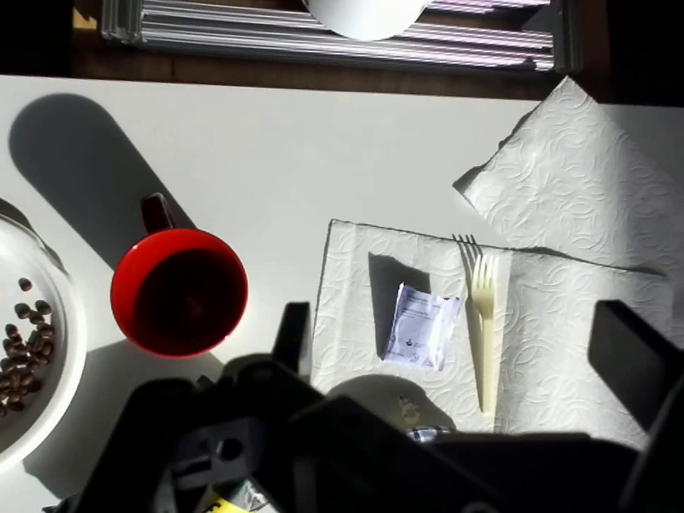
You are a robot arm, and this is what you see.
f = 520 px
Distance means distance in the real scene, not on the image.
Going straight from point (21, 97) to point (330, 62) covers 27.9 cm.
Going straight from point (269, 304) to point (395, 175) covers 17.0 cm.
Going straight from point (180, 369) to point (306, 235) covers 16.0 cm.
